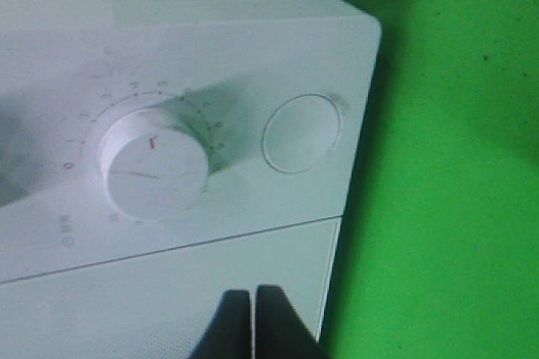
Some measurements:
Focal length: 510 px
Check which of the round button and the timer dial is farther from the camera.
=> the round button
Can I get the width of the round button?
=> 0.035m
